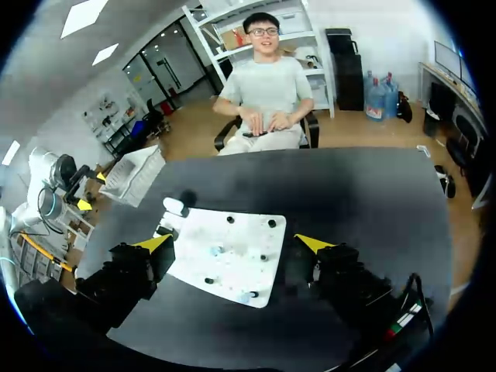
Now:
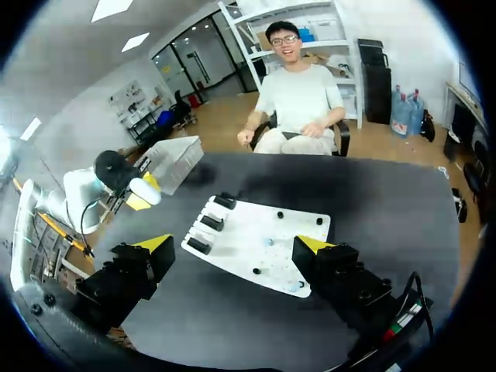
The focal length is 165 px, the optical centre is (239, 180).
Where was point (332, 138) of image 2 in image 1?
[301, 131]
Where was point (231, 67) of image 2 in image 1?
[201, 70]
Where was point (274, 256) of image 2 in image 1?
[225, 264]
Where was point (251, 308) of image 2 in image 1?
[209, 318]
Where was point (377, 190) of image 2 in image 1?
[343, 181]
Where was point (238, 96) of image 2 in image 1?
[210, 99]
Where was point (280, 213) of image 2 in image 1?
[229, 218]
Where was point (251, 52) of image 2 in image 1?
[216, 53]
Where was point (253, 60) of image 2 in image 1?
[219, 60]
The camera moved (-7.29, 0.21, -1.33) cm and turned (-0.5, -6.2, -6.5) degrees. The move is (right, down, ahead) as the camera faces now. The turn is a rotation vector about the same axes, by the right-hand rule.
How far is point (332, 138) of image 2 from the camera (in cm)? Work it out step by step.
Same point in image 1: (301, 131)
Lens distortion: too large to triangulate
Depth ≈ 77.5 cm
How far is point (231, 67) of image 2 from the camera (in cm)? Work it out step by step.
Same point in image 1: (201, 70)
Lens distortion: too large to triangulate
Depth ≈ 369.3 cm
